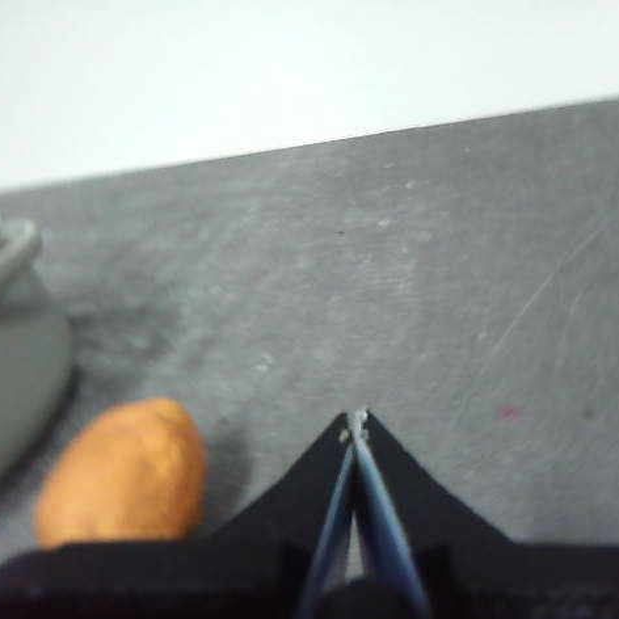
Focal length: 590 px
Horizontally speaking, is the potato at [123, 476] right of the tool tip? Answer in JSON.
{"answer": false}
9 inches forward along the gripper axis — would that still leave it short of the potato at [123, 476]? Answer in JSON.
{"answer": false}
